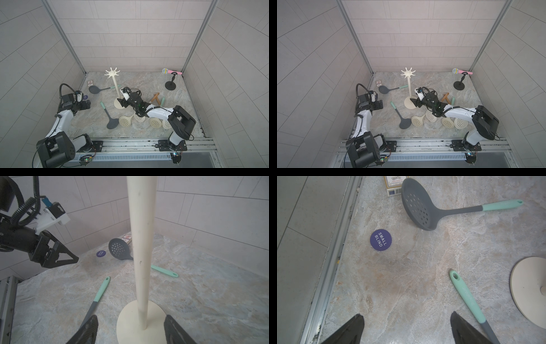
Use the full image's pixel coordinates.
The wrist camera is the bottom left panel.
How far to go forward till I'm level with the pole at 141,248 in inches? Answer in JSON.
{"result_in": 0.7}
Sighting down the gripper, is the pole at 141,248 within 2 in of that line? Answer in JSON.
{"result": false}
